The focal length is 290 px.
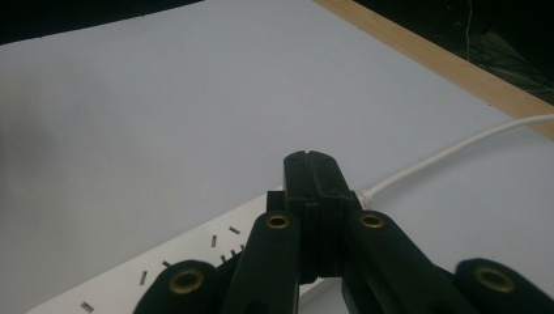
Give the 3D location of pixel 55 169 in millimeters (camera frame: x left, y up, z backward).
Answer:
(188, -11, -239)

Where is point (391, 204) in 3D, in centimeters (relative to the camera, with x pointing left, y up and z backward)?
(-9.3, -3.9, -22.9)

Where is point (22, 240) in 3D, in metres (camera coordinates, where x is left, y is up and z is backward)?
(0.179, -0.059, -0.200)

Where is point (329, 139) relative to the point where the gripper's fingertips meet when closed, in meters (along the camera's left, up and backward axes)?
(-0.042, 0.023, -0.160)

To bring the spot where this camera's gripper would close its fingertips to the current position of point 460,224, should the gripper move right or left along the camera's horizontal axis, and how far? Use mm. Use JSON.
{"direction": "right", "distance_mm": 135}

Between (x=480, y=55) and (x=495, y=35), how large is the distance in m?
0.158

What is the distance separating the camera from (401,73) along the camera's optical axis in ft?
1.125

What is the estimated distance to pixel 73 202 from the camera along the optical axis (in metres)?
0.220

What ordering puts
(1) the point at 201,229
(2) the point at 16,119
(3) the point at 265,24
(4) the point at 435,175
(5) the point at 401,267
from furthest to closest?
(3) the point at 265,24 > (2) the point at 16,119 > (4) the point at 435,175 > (1) the point at 201,229 > (5) the point at 401,267

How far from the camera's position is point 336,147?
266 mm

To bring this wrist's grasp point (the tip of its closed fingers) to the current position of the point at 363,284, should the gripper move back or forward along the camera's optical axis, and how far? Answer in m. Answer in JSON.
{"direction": "back", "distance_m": 0.050}

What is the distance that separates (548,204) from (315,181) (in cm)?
26.4

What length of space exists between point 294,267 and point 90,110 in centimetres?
30.7

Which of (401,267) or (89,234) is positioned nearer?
(401,267)

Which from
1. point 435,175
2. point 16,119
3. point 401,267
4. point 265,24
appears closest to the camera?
point 401,267

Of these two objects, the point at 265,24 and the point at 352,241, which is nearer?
the point at 352,241

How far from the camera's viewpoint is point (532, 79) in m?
1.595

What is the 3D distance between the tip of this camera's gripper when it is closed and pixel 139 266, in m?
0.115

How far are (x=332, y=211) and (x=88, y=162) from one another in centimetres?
24.6

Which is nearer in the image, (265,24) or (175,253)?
(175,253)

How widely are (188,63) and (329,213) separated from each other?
32.1 cm

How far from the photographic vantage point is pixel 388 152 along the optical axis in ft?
0.865

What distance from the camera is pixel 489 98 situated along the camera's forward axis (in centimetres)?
32.3

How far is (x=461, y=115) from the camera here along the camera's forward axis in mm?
298

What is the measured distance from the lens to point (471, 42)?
1807 millimetres

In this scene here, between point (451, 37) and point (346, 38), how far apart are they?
1.785 meters

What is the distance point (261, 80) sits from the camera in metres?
0.327
